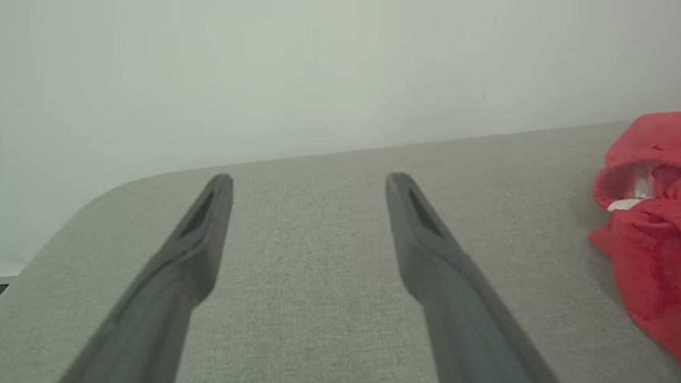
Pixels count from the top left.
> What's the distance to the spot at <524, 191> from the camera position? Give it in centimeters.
approx. 38 cm
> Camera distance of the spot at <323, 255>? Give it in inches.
approx. 13 in
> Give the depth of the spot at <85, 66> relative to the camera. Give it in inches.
approx. 23 in
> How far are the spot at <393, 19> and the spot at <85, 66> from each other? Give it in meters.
approx. 0.50 m
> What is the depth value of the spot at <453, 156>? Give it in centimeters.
approx. 45 cm
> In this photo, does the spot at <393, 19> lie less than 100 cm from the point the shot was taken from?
yes
